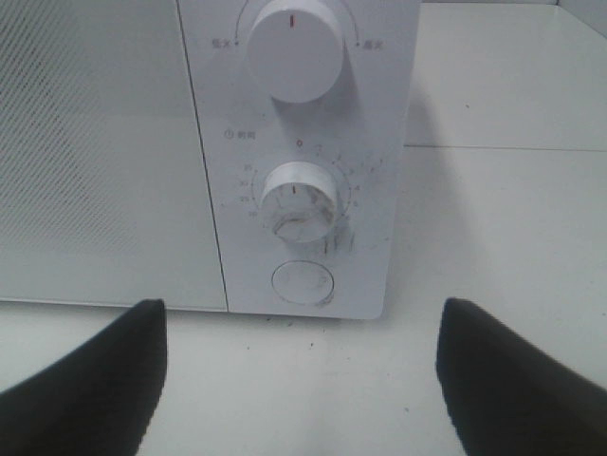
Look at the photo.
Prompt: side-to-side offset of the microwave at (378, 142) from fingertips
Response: 36 mm right, approximately.

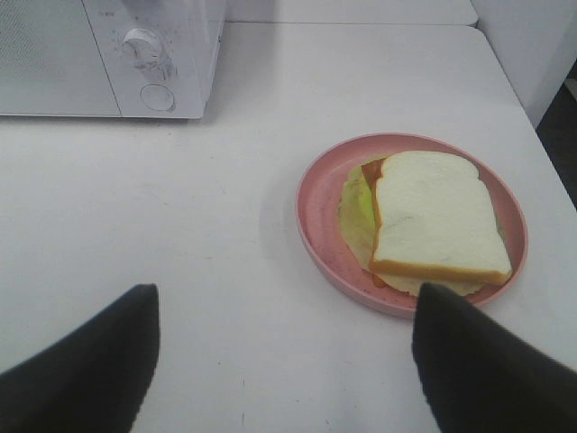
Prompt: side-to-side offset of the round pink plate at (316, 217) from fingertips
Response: 34 mm right, approximately.

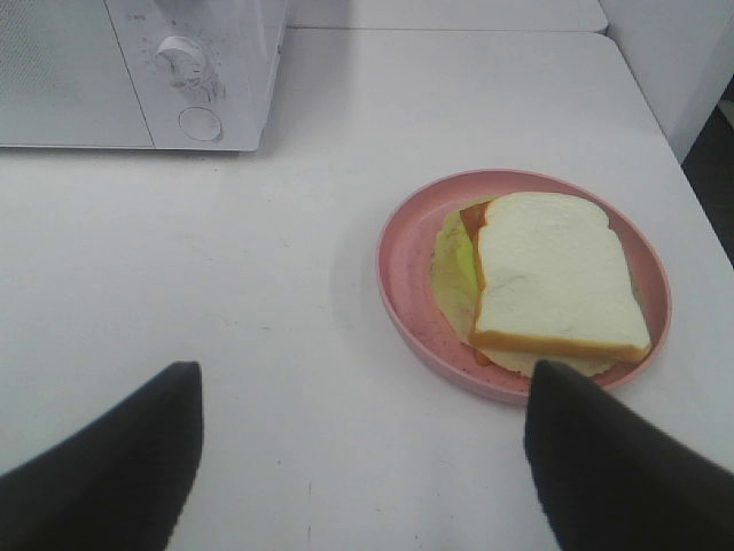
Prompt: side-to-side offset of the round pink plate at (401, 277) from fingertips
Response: 33 mm right, approximately.

